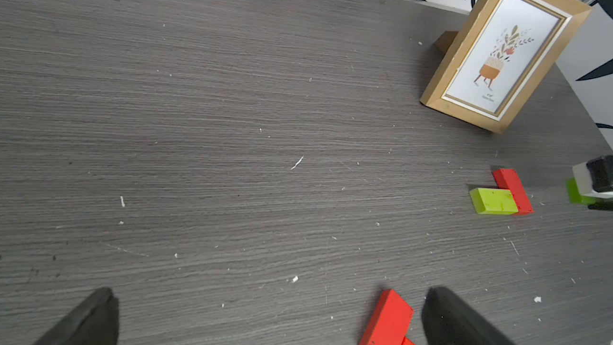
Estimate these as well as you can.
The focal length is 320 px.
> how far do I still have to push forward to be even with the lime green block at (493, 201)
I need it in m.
Roughly 0.271 m.
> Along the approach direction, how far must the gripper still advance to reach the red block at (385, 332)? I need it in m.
Roughly 0.122 m.
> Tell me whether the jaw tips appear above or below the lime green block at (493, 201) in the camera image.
The jaw tips appear below the lime green block at (493, 201) in the camera image.
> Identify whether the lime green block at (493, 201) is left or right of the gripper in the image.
Hmm, right.
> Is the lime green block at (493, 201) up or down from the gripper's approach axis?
Move down.
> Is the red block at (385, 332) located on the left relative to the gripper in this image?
No
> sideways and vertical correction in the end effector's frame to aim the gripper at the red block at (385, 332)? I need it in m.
Shift 0.112 m to the right and 0.205 m down.
